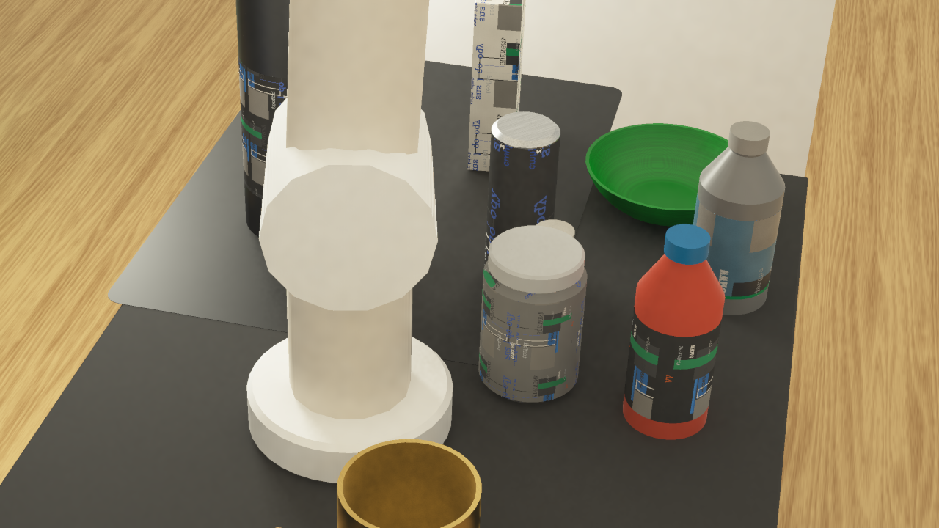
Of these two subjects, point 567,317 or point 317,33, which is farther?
point 567,317

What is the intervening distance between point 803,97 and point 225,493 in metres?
0.936

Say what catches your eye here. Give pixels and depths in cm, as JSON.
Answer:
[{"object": "jar", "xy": [532, 314], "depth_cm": 114.9}, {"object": "box", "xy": [494, 72], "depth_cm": 141.2}]

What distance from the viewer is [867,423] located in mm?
2438

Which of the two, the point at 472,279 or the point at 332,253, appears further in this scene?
the point at 472,279

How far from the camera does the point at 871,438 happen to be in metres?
2.411

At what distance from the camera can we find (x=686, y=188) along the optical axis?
57.10 inches

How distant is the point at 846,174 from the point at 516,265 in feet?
6.561

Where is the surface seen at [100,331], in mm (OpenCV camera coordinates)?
(-569, 105, 2554)

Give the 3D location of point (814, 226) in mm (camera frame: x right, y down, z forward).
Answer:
(600, -64, 2878)

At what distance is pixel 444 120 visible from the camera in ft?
5.056

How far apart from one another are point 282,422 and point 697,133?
1.724ft

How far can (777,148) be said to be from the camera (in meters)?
1.848

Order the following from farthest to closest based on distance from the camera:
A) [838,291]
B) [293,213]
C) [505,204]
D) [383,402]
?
[838,291] → [505,204] → [383,402] → [293,213]

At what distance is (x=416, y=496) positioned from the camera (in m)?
0.961

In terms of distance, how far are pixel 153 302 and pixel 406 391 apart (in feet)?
0.825

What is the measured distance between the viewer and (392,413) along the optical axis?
1132mm

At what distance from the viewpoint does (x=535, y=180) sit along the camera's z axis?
4.148ft
